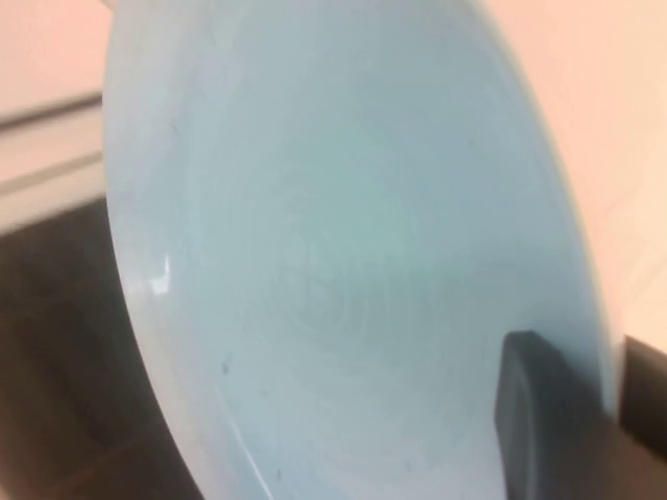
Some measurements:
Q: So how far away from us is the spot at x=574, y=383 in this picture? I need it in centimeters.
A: 9.2
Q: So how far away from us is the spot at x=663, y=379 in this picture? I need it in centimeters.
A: 9.5
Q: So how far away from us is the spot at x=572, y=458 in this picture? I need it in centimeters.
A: 7.2
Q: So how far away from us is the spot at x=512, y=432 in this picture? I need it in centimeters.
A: 10.5
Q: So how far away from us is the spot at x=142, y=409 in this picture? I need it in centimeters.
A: 45.2
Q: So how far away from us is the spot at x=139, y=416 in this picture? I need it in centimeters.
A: 44.9
